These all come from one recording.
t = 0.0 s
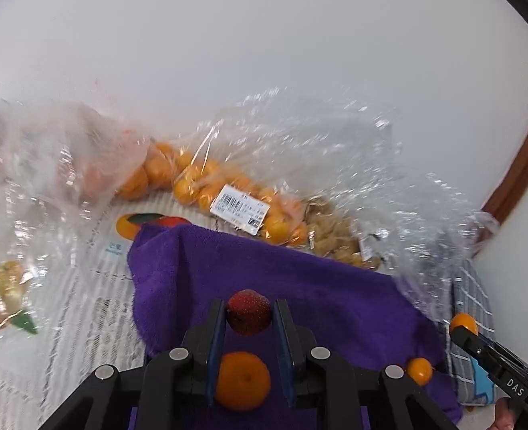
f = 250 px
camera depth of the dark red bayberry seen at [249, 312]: 11.1 centimeters
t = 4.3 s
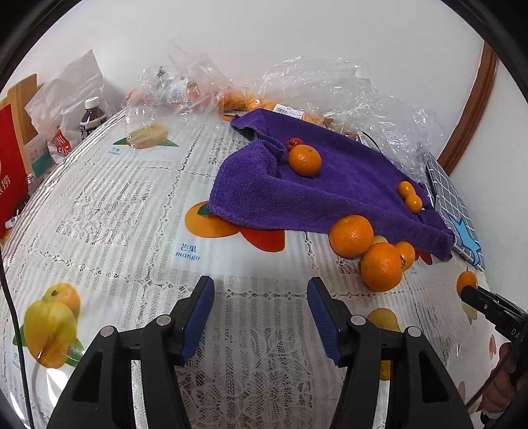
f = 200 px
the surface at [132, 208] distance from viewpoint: 14.4 centimeters
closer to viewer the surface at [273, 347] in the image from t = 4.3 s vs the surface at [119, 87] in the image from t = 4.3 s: The surface at [273, 347] in the image from t = 4.3 s
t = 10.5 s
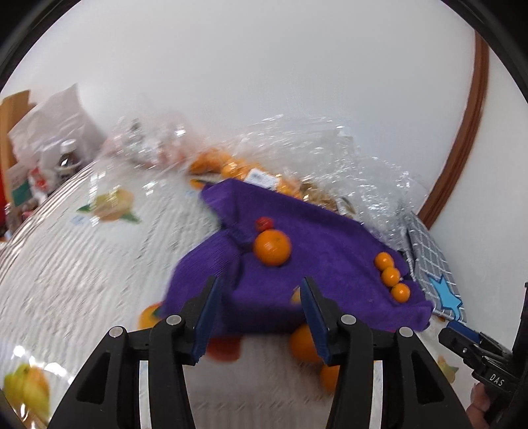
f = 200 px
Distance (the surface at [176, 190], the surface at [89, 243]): 16.1 centimeters
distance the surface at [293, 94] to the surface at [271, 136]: 12.3 centimeters
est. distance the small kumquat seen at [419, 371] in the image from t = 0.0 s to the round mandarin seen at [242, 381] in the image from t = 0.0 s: 21.0 centimeters
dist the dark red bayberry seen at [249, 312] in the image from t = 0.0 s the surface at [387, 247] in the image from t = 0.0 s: 24.7 centimeters
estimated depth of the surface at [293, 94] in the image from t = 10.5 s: 38.0 centimeters
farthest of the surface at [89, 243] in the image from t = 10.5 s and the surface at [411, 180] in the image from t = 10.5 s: The surface at [411, 180] in the image from t = 10.5 s
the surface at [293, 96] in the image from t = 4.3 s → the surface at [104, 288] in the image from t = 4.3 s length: 44.2 centimeters
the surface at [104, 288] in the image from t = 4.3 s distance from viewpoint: 9.8 centimeters
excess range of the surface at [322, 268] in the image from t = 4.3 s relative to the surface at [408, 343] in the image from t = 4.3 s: 10.8 centimeters
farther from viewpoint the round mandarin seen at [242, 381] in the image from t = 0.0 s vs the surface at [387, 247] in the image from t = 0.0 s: The surface at [387, 247] in the image from t = 0.0 s
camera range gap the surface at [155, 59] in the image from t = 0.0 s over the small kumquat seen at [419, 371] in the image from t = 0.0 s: 6.3 centimeters
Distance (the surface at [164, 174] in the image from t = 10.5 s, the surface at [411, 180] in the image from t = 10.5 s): 70.9 centimeters
